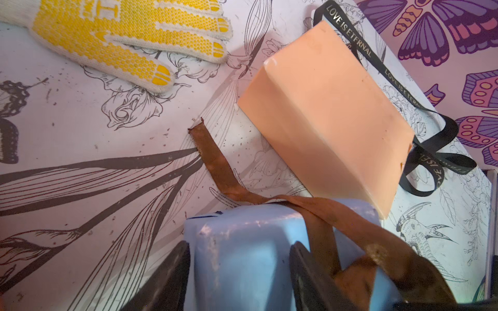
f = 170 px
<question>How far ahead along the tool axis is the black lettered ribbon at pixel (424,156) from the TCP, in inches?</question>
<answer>7.6 in</answer>
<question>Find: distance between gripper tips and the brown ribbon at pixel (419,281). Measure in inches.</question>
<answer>3.4 in</answer>
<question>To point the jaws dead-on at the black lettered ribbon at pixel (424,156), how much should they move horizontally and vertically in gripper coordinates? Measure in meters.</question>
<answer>right: 0.307 m, down: 0.048 m</answer>
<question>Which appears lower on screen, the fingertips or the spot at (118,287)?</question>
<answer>the spot at (118,287)</answer>
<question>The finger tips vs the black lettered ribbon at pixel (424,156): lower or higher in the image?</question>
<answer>lower</answer>
